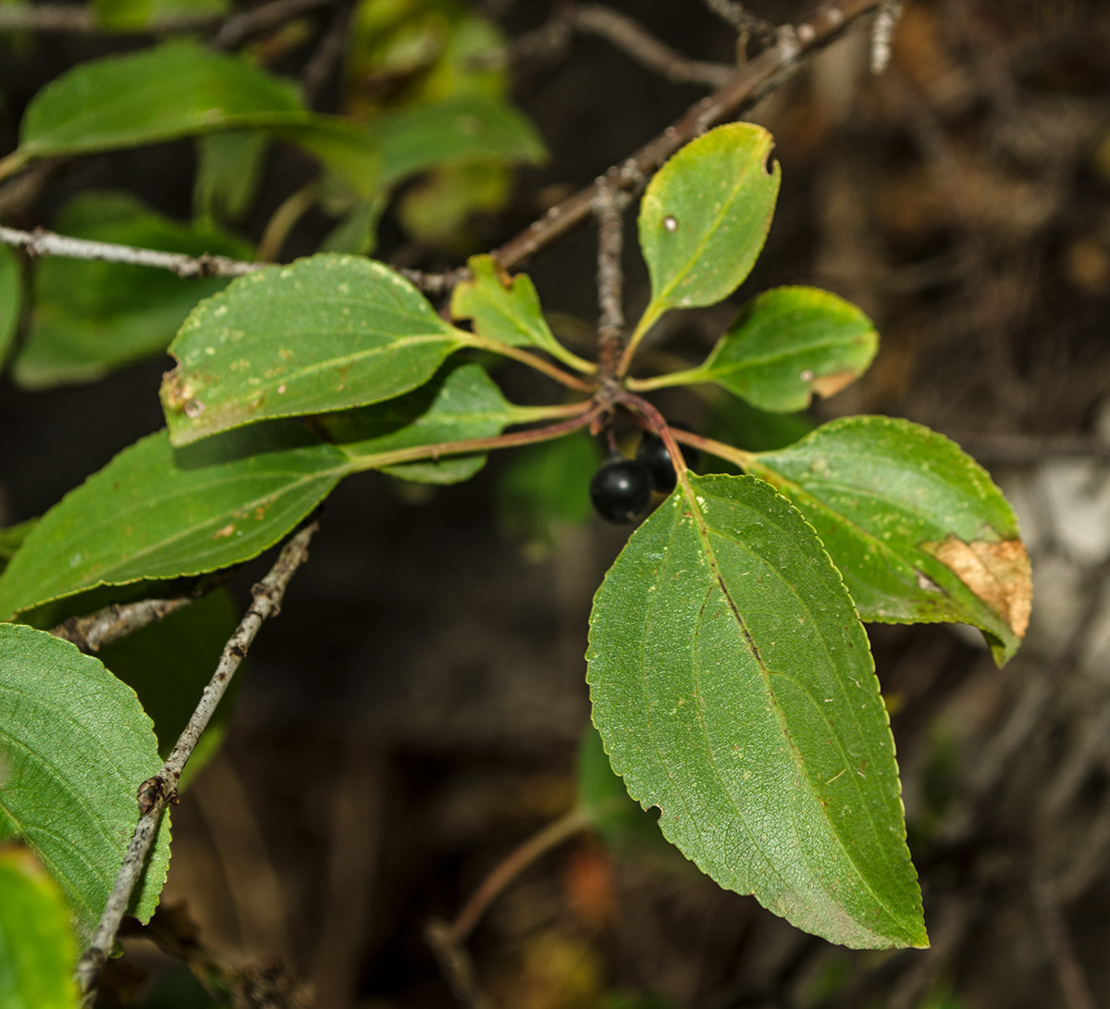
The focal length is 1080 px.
The thin twig near (610,277) has a width of 0.3 centimeters.
The distance from the camera to the gray bark branch near (116,621) is 12.2 centimeters.
The breadth of the gray bark branch near (116,621) is about 0.4 centimeters.
